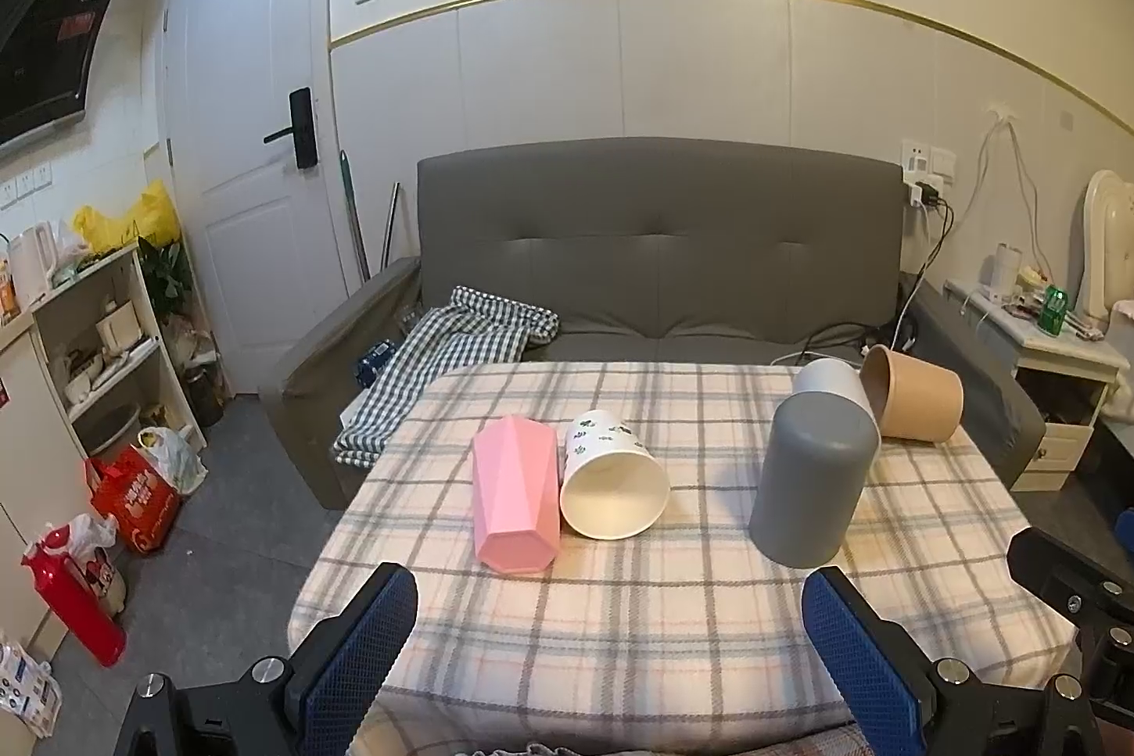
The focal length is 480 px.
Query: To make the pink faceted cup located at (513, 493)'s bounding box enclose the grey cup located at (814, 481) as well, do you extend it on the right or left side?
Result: right
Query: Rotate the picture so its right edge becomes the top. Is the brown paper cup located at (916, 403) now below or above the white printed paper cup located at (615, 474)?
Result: above
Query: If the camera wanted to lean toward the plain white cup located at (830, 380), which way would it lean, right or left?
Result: right
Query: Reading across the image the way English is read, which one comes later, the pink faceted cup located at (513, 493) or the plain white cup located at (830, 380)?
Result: the plain white cup
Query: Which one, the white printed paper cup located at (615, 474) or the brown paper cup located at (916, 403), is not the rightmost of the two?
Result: the white printed paper cup
